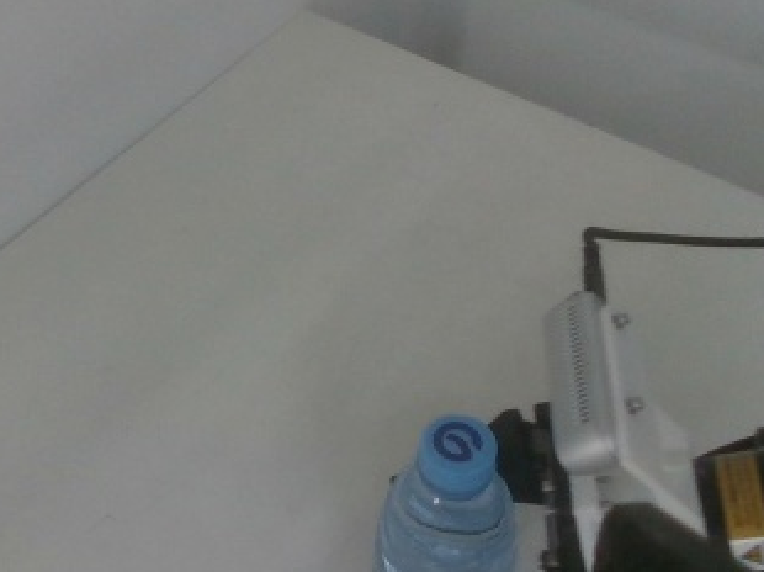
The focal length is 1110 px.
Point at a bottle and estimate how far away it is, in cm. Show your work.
Position in the image: (447, 521)
Edge pixels: (380, 520), (513, 520)
Apparent size = 513 − 380 = 133 px
True size ≈ 5.9 cm
Depth = focal length × true size / apparent size = 1110 × 5.9 / 133 = 49.2 cm
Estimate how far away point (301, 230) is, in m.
0.775
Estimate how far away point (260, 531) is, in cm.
62.6
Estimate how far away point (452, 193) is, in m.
0.784
